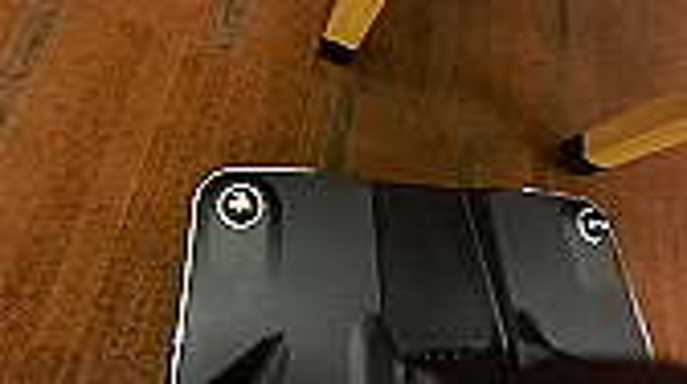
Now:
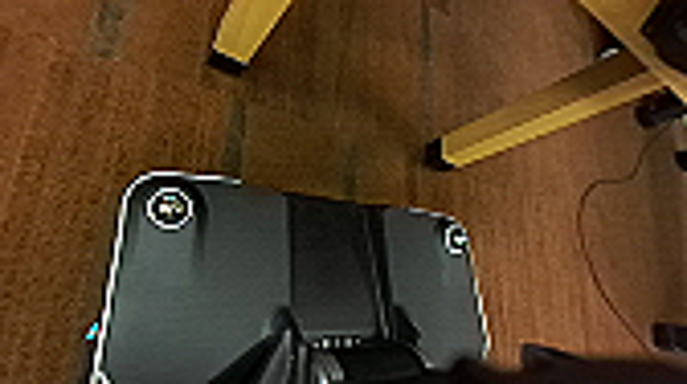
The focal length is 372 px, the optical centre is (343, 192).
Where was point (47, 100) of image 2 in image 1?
[176, 88]
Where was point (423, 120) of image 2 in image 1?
[557, 114]
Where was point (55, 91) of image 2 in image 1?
[183, 81]
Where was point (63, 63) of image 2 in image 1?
[191, 55]
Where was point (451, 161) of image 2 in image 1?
[595, 161]
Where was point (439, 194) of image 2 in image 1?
hidden
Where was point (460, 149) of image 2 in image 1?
[607, 145]
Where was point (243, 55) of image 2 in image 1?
[353, 43]
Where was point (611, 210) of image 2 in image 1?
out of view
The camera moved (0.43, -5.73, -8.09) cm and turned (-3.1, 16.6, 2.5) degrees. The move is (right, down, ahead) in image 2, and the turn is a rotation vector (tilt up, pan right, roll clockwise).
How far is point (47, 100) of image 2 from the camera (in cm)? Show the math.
Same point in image 1: (176, 88)
Lens distortion: small
Without the rotation = (176, 88) rotated by (3.1, -16.6, -2.5) degrees = (11, 53)
Shift in y = 53 − 100 = -47 px
Pixels from centre = 53 − 192 = -139 px
Depth = (focal length × move down − pixels from centre × move ahead) ÷ shift = (372 × (-5.73) − (-139) × (-8.09)) ÷ (-47) = (-2131.56 − 1124.51) ÷ (-47) = -3256.07 ÷ (-47) = 69.3 cm
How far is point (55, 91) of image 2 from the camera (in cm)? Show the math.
Same point in image 1: (183, 81)
Lens distortion: small
Without the rotation = (183, 81) rotated by (3.1, -16.6, -2.5) degrees = (20, 45)
Shift in y = 45 − 91 = -46 px
Pixels from centre = 45 − 192 = -147 px
Depth = (focal length × move down − pixels from centre × move ahead) ÷ shift = (372 × (-5.73) − (-147) × (-8.09)) ÷ (-46) = (-2131.56 − 1189.23) ÷ (-46) = -3320.79 ÷ (-46) = 72.2 cm
